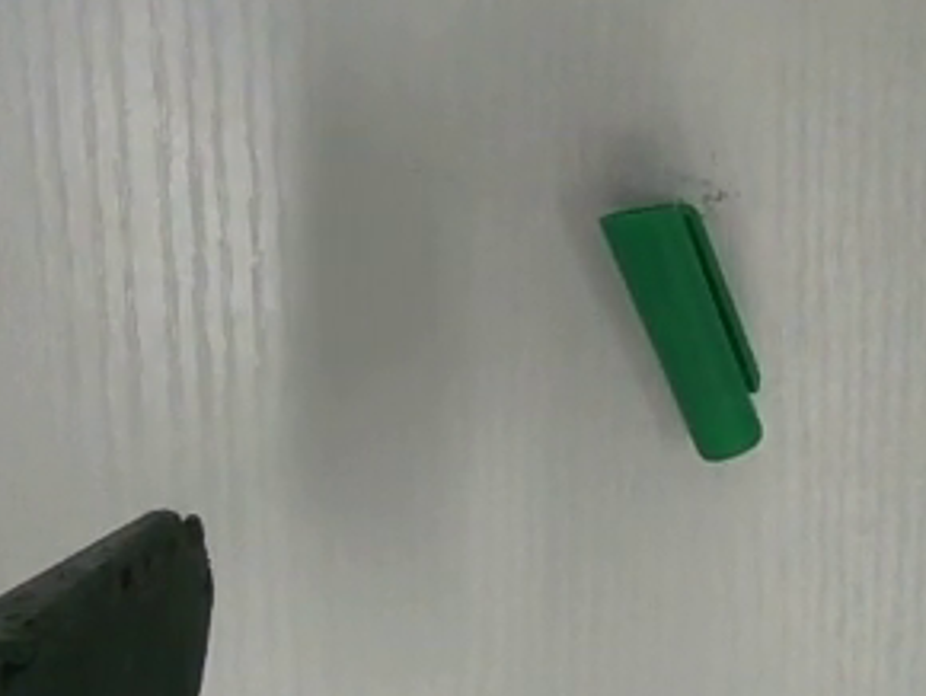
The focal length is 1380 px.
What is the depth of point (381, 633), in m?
0.226
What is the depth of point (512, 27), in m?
0.202
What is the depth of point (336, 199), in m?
0.206
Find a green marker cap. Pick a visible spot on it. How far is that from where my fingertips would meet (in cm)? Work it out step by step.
Where the fingertips would meet: pixel (603, 544), depth ~ 14.9 cm
Green marker cap: pixel (662, 247), depth ~ 20.4 cm
Forward = object depth - fingertip depth = 20.4 - 14.9 = 5.5 cm
Right of the fingertips ~ 0.8 cm
Down from the fingertips ~ -3.7 cm
Distance = sqrt(forward**2 + right**2 + down**2) = sqrt(5.5**2 + 0.8**2 + (-3.7)**2) = 6.7 cm
